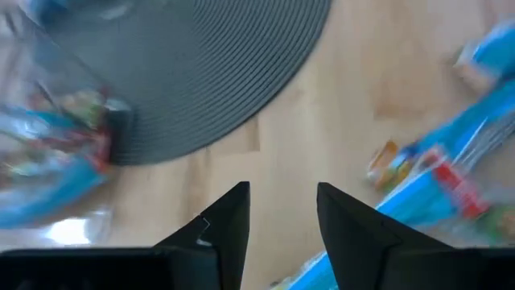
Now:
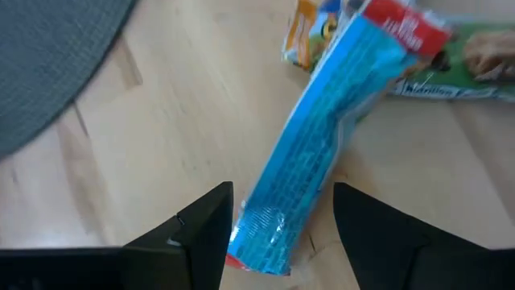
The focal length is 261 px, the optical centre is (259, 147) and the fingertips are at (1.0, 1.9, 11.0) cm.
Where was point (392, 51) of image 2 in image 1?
[442, 205]
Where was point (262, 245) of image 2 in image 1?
out of view
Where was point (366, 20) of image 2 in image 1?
[430, 179]
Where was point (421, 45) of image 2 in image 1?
[464, 208]
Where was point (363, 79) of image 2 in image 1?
[421, 214]
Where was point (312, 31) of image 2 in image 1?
[391, 164]
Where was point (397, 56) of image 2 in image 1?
[445, 209]
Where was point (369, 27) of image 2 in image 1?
[431, 185]
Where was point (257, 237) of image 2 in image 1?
out of view
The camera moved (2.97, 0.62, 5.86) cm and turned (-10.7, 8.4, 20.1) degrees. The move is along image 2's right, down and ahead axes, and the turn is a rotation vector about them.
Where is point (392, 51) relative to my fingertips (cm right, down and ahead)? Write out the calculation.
Match in image 1: (442, 205)
Lens distortion: small
Corrected for the turn = (442, 205) rotated by (10.7, -8.4, -20.1) degrees = (390, 100)
Parallax in y = 100 − 51 = 49 px
Pixels from centre = 100 − 147 = -47 px
Depth = (focal length × move down − pixels from centre × move ahead) / parallax = (261 × 0.62 − (-47) × 5.86) / 49 = (161.82 − (-275.42)) / 49 = 437.24 / 49 = 8.9 cm
Right of the camera = (x − centre x) × depth / focal length = (392 − 259) × 8.9 / 261 = 4.5 cm
Down from the camera = (y − centre y) × depth / focal length = (51 − 147) × 8.9 / 261 = -3.3 cm
From the fingertips = (right, down, depth) − fingertips = (4.5, -3.3, 8.9) − (1.0, 1.9, 11.0) = (3.5, -5.2, -2.1) cm
If I closed now, would that point be between the fingertips? no
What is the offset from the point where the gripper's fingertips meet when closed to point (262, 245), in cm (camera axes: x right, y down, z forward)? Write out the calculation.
Match in image 1: out of view, so can't triangulate
Depth by eye ≈ 10.9 cm
Right of the camera = (x − centre x) × depth / focal length = (262 − 259) × 10.9 / 261 = 0.1 cm
Down from the camera = (y − centre y) × depth / focal length = (245 − 147) × 10.9 / 261 = 4.1 cm
From the fingertips = (right, down, depth) − fingertips = (0.1, 4.1, 10.9) − (1.0, 1.9, 11.0) = (-0.9, 2.2, -0.1) cm
If I closed now, would that point be between the fingertips? no
